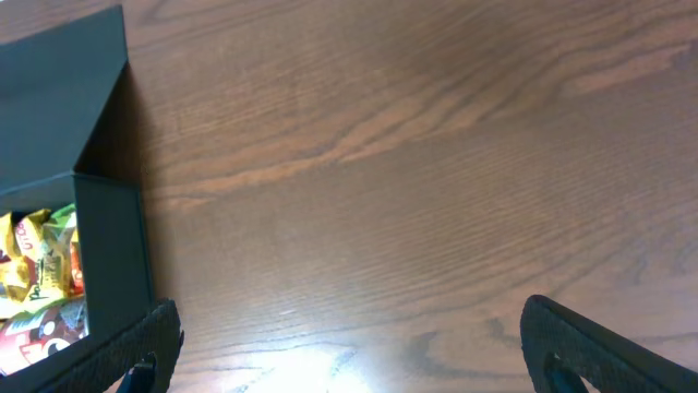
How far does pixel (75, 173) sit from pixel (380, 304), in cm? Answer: 30.5
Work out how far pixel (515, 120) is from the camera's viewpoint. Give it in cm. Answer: 34.0
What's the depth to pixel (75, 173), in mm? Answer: 319
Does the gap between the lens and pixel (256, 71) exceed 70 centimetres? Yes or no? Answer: No.
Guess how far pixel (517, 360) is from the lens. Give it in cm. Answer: 31.0
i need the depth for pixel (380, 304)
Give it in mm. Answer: 336
